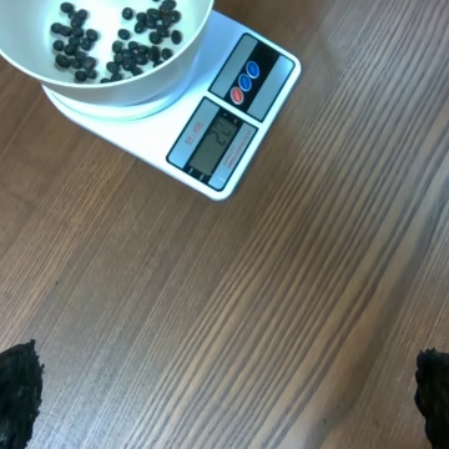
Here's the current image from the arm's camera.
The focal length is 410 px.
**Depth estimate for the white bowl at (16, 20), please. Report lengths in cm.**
30.1

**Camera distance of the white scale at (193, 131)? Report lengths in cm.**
34.4

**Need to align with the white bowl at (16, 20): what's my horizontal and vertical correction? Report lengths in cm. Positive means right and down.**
(-16.6, -7.8)

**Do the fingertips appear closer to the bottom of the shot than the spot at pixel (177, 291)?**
yes

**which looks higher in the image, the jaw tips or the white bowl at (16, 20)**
the white bowl at (16, 20)

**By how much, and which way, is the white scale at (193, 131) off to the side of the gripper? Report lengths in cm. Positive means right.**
-3.7

